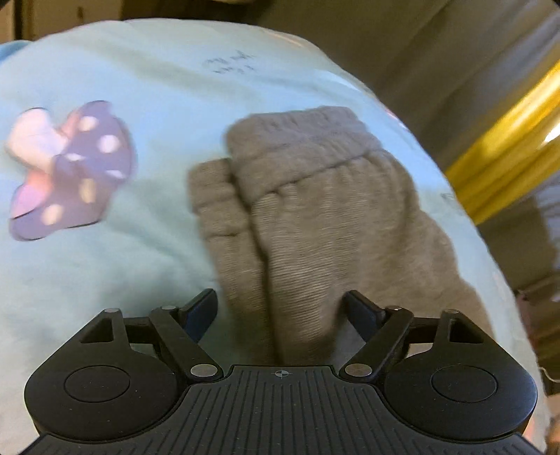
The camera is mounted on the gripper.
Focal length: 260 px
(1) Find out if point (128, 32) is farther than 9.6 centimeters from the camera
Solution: yes
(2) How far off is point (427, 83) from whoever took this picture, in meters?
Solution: 0.771 meters
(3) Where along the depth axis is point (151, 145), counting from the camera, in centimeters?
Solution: 17.1 centimeters
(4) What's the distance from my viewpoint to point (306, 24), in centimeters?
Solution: 93.6 centimeters
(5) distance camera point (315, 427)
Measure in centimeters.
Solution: 4.2 centimeters
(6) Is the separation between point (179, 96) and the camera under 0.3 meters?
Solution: yes
